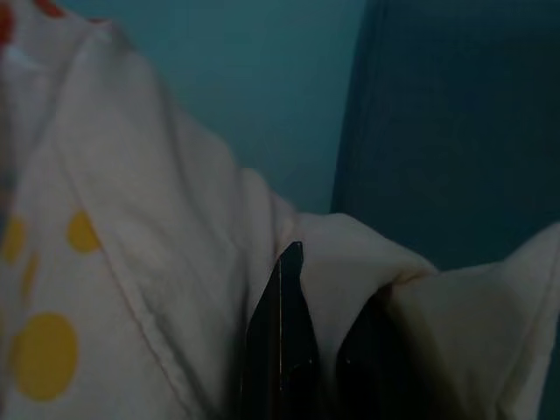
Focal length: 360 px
**Question:** farther from camera: the point at [136, 202] than the point at [332, 327]?
A) No
B) Yes
**Answer:** B)

**Question:** How far into the scene is the point at [127, 323], counting from the camera?
A) 24.0 centimetres
B) 44.2 centimetres
C) 7.0 centimetres
D) 13.0 centimetres
**Answer:** C)

**Question:** Find the distance between the point at [280, 253] and the camera.
A) 5.0 centimetres
B) 9.0 centimetres
**Answer:** B)

**Question:** Which lies at a shorter distance from the camera: the point at [291, 216] or the point at [322, 402]?
A) the point at [291, 216]
B) the point at [322, 402]
**Answer:** B)

**Question:** Check: the point at [164, 336] nearer than 10 centimetres to camera?
A) No
B) Yes
**Answer:** B)

**Question:** How far is the point at [332, 327] away from the point at [280, 253] (centimeters)?
**Answer:** 2.9 centimetres

